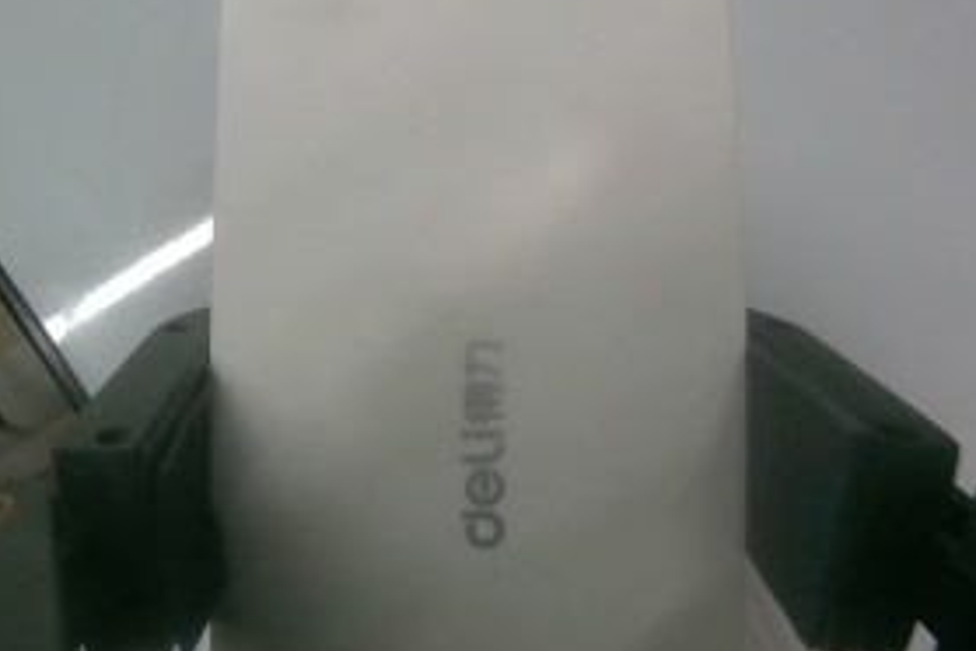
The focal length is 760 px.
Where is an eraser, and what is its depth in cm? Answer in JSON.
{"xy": [477, 239], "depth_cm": 8.5}
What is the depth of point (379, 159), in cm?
8.6
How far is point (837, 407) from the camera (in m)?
0.073
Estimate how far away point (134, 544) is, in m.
0.070
